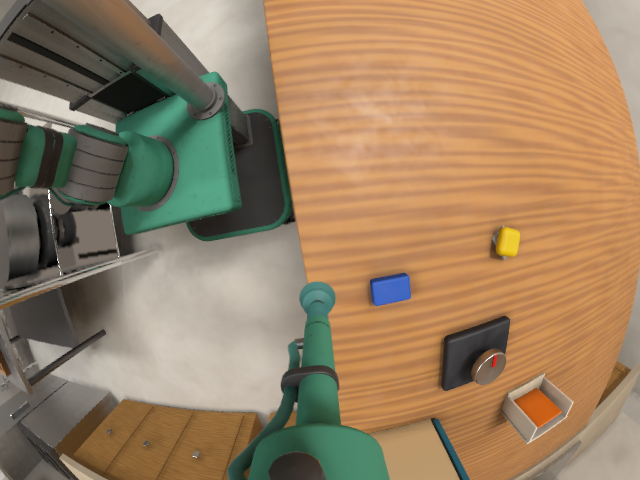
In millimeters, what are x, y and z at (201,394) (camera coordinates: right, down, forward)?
(-858, 1119, 1458)

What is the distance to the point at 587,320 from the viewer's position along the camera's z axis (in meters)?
0.410

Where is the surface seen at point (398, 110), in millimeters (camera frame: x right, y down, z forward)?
(123, -203, 348)

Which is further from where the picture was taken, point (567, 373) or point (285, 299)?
point (285, 299)

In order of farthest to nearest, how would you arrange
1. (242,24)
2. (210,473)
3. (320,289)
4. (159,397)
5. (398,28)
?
(159,397) > (242,24) > (210,473) > (398,28) > (320,289)

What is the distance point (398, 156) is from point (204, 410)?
2069 millimetres

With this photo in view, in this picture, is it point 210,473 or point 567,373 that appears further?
point 210,473

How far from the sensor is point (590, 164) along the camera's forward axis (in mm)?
352

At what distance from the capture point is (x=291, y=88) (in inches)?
13.50

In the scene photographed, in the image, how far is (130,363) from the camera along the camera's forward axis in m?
1.436

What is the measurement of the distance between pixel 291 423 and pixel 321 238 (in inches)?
60.40

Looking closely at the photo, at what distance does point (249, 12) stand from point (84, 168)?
161.3 centimetres

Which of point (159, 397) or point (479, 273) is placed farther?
point (159, 397)

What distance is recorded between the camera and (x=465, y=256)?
14.94 inches

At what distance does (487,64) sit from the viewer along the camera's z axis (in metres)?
0.331

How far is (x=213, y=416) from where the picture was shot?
1404mm

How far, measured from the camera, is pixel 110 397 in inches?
57.68

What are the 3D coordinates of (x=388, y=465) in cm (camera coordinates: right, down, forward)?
(12.9, 42.6, 33.2)

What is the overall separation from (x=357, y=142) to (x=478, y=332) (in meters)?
0.389

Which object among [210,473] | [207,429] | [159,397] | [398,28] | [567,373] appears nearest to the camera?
[398,28]

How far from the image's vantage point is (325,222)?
37.1 centimetres

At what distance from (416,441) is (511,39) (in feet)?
2.904

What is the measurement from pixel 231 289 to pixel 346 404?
1.081 meters
